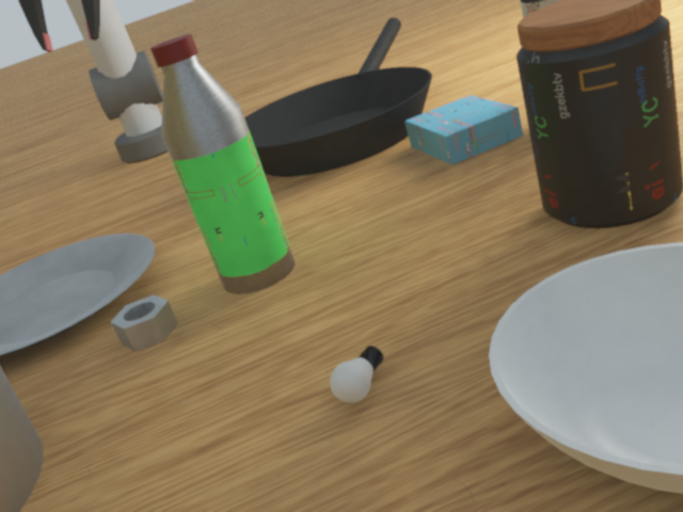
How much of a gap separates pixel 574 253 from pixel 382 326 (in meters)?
0.130

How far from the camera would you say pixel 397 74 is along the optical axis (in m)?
0.850

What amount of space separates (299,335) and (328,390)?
0.225 feet

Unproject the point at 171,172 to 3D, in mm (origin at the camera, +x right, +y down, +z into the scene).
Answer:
(-222, -109, 903)

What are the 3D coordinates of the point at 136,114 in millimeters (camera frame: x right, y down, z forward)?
(-294, -203, 989)

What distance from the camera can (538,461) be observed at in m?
0.306

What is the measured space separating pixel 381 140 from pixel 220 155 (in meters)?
0.271

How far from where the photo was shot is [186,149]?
0.477m

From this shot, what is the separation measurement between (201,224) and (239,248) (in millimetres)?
34

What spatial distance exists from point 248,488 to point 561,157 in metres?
0.277

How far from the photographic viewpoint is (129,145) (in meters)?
0.989

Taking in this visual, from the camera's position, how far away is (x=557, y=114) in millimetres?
436

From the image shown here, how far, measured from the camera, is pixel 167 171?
914 mm

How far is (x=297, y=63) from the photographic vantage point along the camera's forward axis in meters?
1.344

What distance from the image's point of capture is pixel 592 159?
1.439ft

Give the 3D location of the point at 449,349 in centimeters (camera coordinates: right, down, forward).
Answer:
(6.0, 5.2, 39.4)

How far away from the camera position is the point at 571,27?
1.339 feet
